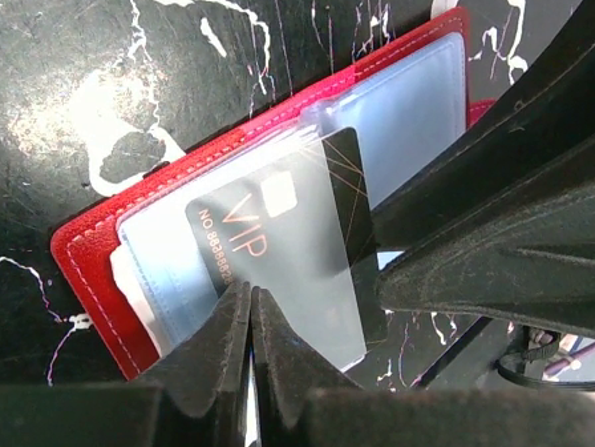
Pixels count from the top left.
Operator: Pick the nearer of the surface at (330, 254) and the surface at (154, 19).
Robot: surface at (154, 19)
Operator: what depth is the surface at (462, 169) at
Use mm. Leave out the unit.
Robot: 155
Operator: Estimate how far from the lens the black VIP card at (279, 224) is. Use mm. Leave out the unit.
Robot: 150
